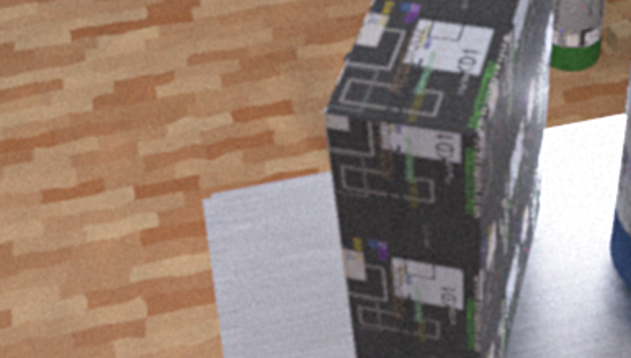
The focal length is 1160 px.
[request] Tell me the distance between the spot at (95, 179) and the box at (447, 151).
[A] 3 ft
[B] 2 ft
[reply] [A] 3 ft
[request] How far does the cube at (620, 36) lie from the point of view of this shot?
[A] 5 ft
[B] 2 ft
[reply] [A] 5 ft
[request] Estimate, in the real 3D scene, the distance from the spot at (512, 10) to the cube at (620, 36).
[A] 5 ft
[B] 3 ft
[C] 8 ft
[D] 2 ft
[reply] [B] 3 ft
